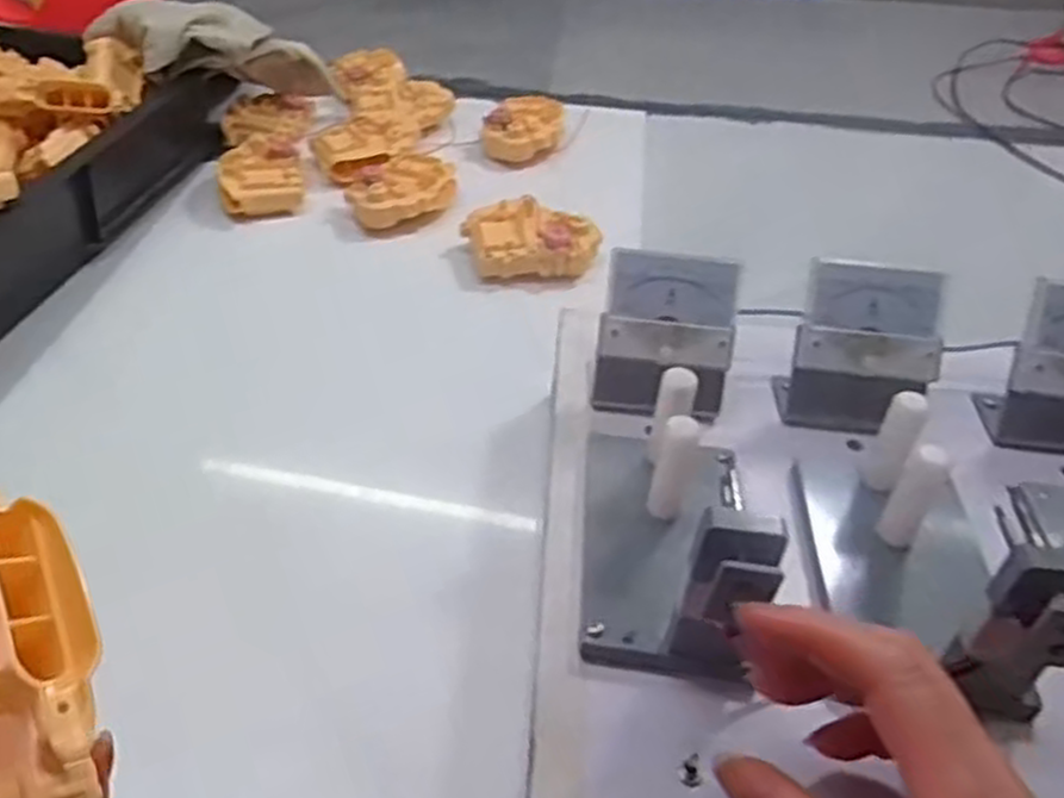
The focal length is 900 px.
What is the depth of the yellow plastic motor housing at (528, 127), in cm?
85.4
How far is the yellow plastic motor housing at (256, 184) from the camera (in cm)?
78.1
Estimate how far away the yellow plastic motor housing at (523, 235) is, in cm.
69.8
